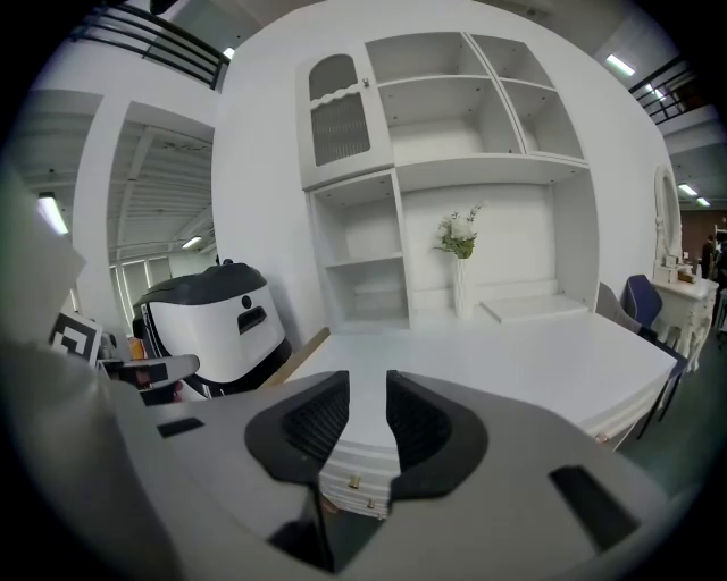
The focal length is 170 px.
**depth from camera for the spot at pixel (315, 250)**
54.9 cm

**Which has the lower depth value, the spot at pixel (379, 314) or the spot at pixel (210, 311)?**
the spot at pixel (210, 311)

**Next, the distance between the spot at pixel (274, 384) and the spot at pixel (210, 311).**
32.0 cm

**Is the spot at pixel (308, 180) less than 100 cm out from the lens?**
yes

**What distance is the spot at pixel (318, 141) from the camera at?**
44.1 cm

**the camera and the spot at pixel (401, 182) more than 100 cm apart?**
no

**The spot at pixel (379, 314) from the spot at pixel (308, 180), distance?**
55.5 cm

**How far are the spot at pixel (315, 250) and the spot at pixel (318, 141) from each other?**
36.5 cm

